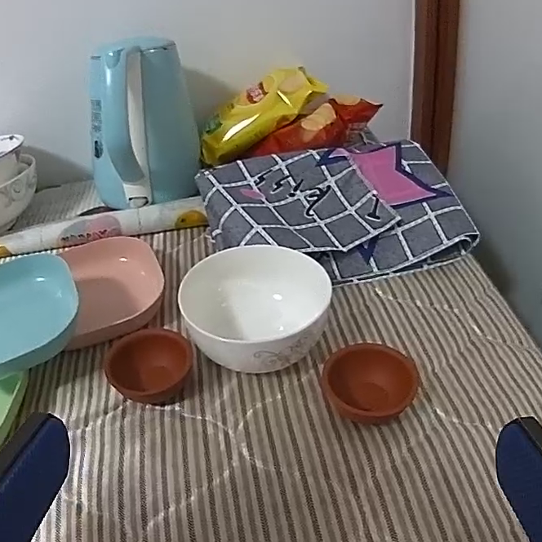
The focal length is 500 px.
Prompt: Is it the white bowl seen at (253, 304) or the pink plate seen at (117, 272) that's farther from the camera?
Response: the pink plate

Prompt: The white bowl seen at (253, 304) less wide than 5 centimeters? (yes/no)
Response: no

